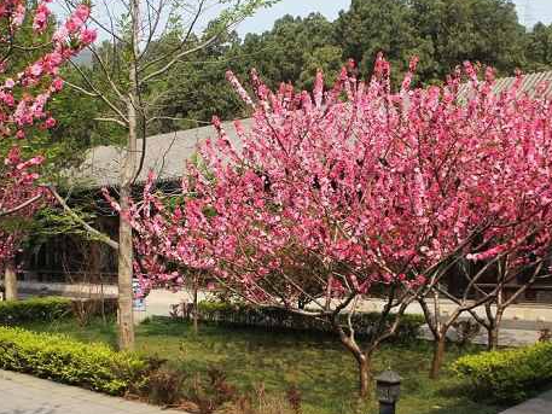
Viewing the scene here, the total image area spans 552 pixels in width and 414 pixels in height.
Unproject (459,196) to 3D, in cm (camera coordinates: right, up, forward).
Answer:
(229, 13, 860)

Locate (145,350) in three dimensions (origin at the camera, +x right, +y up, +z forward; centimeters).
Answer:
(-276, -304, 1439)

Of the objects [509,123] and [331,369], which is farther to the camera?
[331,369]

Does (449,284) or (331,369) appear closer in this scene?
(331,369)

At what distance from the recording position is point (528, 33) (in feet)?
148

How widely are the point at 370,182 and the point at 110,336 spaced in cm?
1003

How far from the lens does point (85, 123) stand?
15969 millimetres

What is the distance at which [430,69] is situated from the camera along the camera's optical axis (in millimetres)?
41239

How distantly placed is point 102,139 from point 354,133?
8.12 meters

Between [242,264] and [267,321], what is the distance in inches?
336

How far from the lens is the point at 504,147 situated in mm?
9845

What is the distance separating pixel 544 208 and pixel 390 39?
3467cm

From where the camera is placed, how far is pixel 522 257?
40.6ft

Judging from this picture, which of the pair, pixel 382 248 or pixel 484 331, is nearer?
pixel 382 248

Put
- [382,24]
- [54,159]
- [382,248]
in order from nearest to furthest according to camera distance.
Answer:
[382,248] < [54,159] < [382,24]

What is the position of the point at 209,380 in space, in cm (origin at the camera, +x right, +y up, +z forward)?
(-109, -286, 1121)

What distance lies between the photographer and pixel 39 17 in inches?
186

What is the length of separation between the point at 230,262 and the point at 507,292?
12651mm

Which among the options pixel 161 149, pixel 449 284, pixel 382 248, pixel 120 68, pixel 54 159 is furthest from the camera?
pixel 161 149

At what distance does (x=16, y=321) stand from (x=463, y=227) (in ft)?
49.3

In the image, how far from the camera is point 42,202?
1440cm

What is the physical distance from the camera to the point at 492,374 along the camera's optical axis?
9.93 metres

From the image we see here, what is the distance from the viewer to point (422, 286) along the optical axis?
360 inches
